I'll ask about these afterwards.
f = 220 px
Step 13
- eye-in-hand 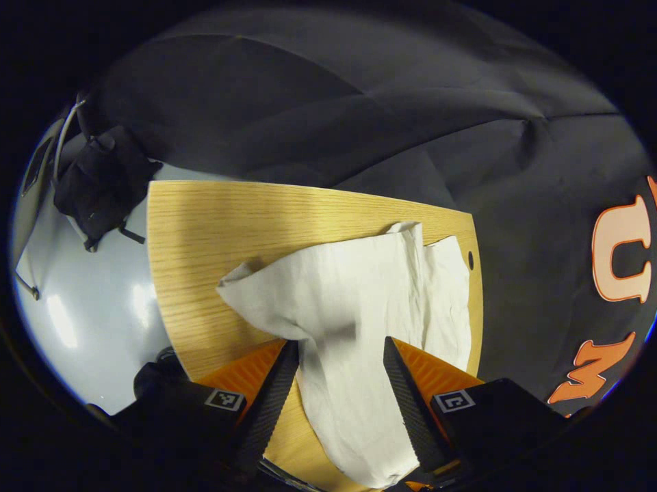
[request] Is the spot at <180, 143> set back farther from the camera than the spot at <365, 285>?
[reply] yes
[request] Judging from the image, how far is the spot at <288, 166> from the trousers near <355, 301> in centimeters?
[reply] 61.8 centimetres
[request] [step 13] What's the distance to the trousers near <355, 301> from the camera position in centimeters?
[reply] 16.6 centimetres
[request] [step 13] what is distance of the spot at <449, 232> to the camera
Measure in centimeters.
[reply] 39.3 centimetres
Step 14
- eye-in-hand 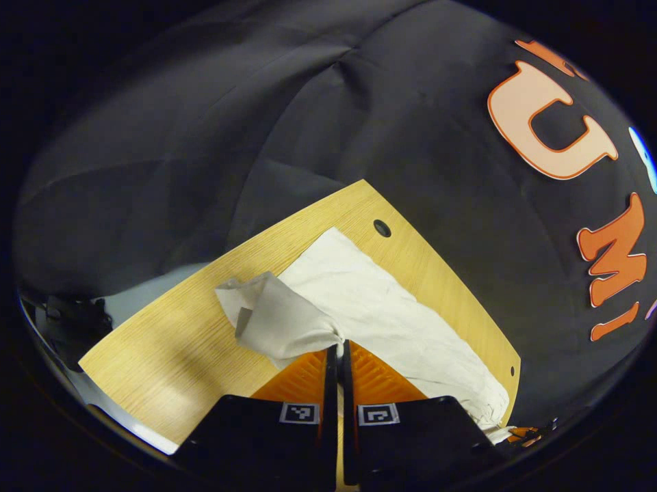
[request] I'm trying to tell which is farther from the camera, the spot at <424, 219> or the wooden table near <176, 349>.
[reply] the spot at <424, 219>
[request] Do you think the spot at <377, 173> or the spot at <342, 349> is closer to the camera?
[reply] the spot at <342, 349>
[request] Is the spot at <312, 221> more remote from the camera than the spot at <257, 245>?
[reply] yes
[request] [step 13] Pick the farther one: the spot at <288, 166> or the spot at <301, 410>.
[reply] the spot at <288, 166>
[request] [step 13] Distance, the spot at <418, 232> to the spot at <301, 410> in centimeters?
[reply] 22.2 centimetres
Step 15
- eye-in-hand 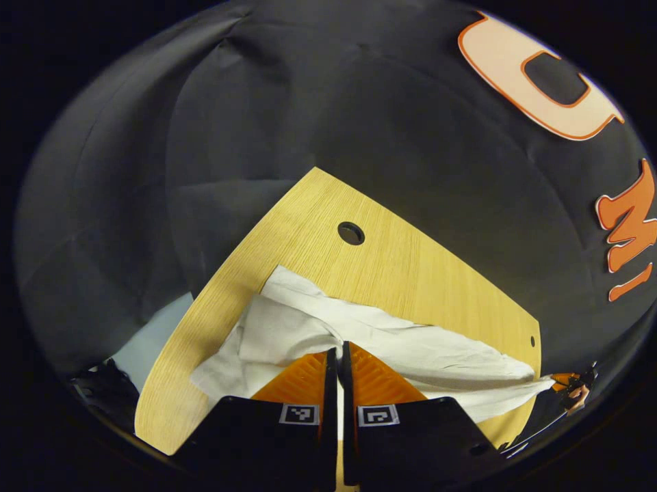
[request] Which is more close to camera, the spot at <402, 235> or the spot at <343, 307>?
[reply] the spot at <343, 307>
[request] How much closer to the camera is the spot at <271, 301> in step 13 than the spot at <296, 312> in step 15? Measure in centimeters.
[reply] 12.6 centimetres
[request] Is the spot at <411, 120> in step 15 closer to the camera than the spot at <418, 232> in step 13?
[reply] no
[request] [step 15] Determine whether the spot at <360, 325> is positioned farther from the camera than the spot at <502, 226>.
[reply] no
